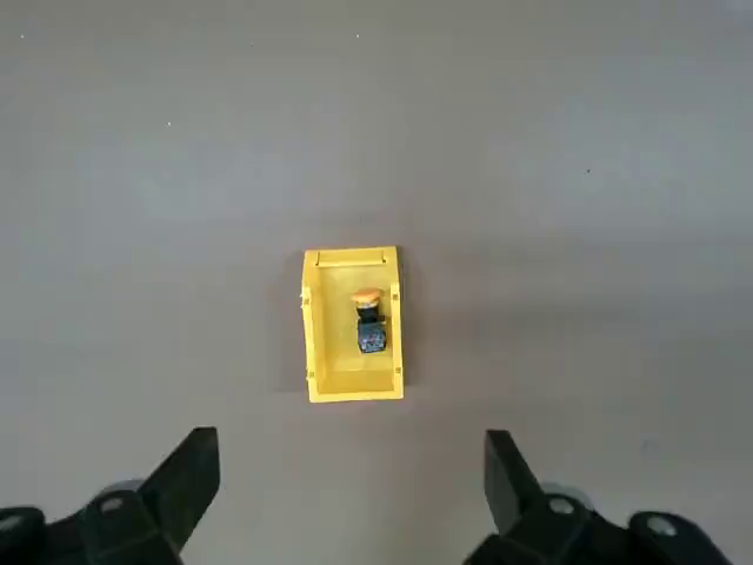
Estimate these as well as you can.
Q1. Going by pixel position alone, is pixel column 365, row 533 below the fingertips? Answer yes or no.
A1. Yes.

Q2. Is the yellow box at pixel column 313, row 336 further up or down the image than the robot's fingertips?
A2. Up.

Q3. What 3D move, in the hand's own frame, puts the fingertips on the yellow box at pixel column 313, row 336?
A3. Left: 7.6 cm, then down: 5.5 cm, then forward: 38.6 cm.

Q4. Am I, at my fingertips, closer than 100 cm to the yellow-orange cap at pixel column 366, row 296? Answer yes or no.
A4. Yes.

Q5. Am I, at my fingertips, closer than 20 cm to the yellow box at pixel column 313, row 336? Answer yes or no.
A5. No.

